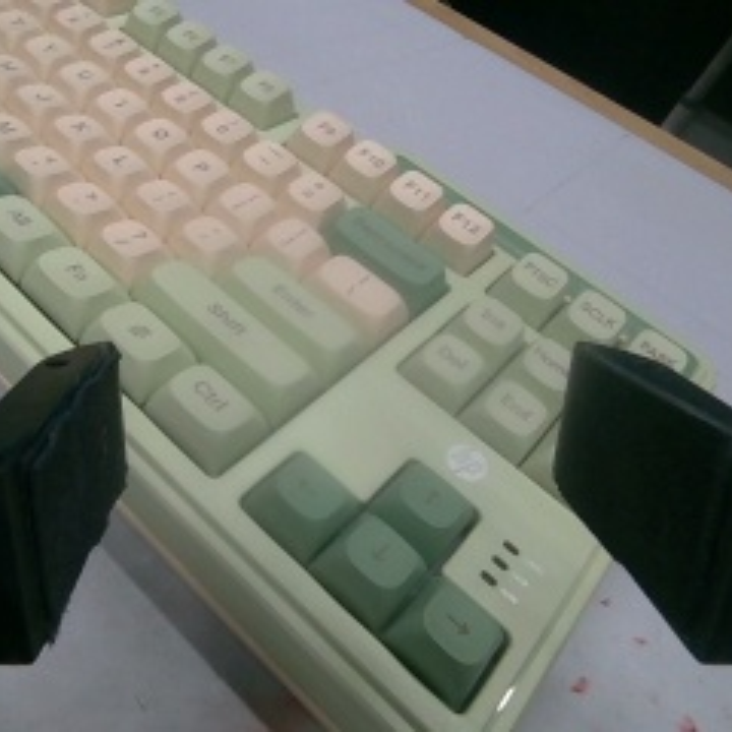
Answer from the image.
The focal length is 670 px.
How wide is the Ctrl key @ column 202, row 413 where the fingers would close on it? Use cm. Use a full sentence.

To fit around the Ctrl key @ column 202, row 413, the fingers should spread 2.3 cm.

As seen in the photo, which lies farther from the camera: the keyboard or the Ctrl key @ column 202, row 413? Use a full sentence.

For the keyboard versus the Ctrl key @ column 202, row 413, the deeper object is the keyboard.

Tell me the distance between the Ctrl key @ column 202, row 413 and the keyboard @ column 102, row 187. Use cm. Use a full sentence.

The direct distance between the Ctrl key @ column 202, row 413 and the keyboard @ column 102, row 187 works out to 8.4 cm.

